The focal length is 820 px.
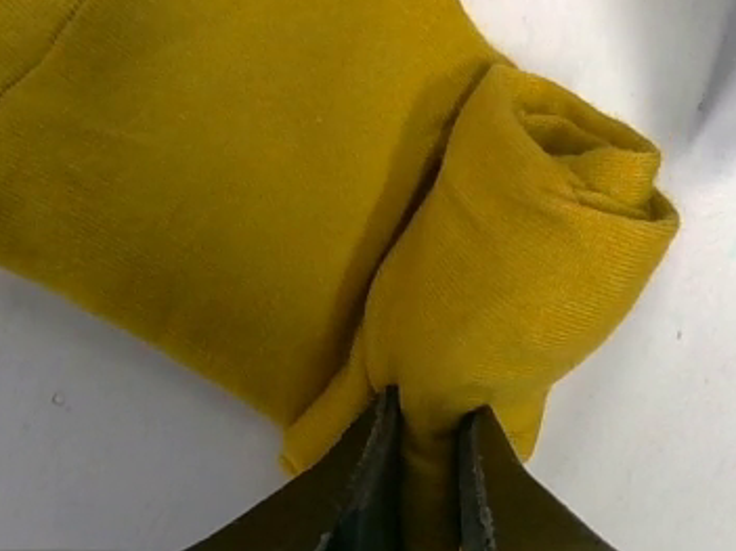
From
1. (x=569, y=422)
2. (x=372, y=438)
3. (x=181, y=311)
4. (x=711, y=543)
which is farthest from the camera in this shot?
(x=711, y=543)

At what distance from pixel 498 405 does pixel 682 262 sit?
8.6cm

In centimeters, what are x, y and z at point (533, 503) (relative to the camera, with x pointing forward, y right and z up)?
(9.2, 1.9, -2.6)

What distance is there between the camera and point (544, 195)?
4.75 inches

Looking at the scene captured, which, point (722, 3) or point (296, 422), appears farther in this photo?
point (722, 3)

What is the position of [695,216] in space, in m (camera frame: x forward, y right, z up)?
(0.194, 0.080, 0.014)

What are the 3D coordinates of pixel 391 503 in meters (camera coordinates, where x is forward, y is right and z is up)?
(0.116, 0.003, -0.033)

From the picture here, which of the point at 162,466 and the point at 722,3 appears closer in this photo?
the point at 162,466

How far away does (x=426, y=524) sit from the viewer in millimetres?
134

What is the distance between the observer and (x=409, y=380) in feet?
0.439

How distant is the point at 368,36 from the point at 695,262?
4.05 inches

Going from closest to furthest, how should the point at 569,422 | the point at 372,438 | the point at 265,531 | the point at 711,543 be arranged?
the point at 265,531, the point at 372,438, the point at 569,422, the point at 711,543

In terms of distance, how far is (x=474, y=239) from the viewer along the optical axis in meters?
0.127

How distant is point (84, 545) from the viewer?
14.3 centimetres

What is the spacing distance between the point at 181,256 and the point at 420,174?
0.143 feet

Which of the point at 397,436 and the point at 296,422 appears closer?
the point at 397,436

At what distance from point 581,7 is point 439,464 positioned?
0.105m

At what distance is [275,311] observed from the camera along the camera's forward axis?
5.78 inches

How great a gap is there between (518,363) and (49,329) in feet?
0.250

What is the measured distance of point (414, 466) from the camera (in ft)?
0.438

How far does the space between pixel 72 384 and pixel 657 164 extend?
10.4 centimetres

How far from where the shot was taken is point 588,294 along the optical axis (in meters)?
0.123

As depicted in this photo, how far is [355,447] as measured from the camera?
0.377 ft
